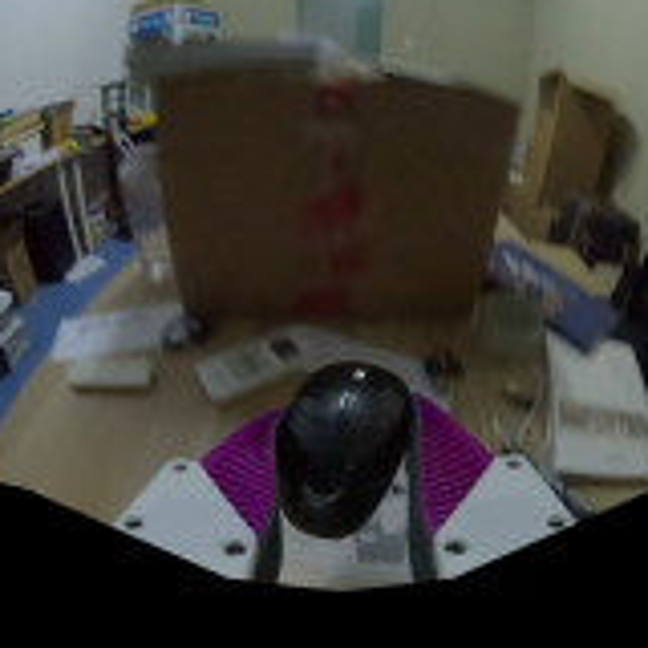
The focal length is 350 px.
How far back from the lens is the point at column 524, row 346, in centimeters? about 40.2cm
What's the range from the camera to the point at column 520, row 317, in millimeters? about 431mm
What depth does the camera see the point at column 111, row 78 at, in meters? about 2.175m
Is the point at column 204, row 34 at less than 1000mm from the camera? nope
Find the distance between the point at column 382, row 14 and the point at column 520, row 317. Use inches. about 142.9in
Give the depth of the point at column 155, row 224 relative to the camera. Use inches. about 19.8in
